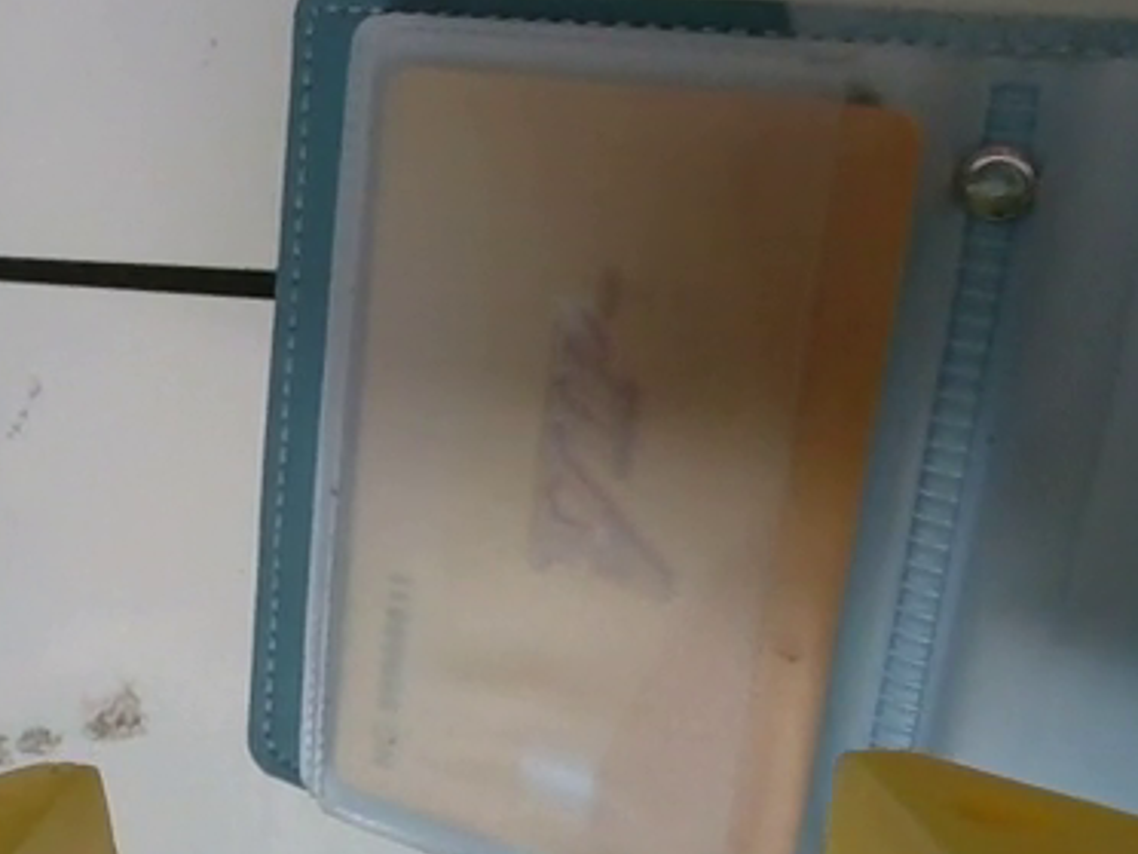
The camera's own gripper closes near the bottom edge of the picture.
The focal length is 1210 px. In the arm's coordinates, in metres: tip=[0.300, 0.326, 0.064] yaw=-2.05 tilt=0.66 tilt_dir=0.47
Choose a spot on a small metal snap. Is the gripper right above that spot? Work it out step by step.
Small metal snap: pixel (998, 182)
Where the gripper would land: (664, 667)
Gap right in the image ≈ 0.031 m
Gap up in the image ≈ 0.049 m
Image right, in the arm's axes = (cos(yaw), sin(yaw)) = (cos(-2.05), sin(-2.05)) = (-0.461, -0.887)
Image up, in the arm's axes = (-sin(yaw), cos(yaw)) = (0.887, -0.461)
Move = gap right × image right + gap up × image up = 0.031 × (-0.461, -0.887) + 0.049 × (0.887, -0.461) = (0.029, -0.050) m
New position = tip + move = (0.300, 0.326) + (0.029, -0.050) = (0.329, 0.276) m
Distance to move = √(0.029² + (-0.050)²) = 0.058 m
Lined up (within 0.02 m)? 0.058 ≥ 0.02, so no
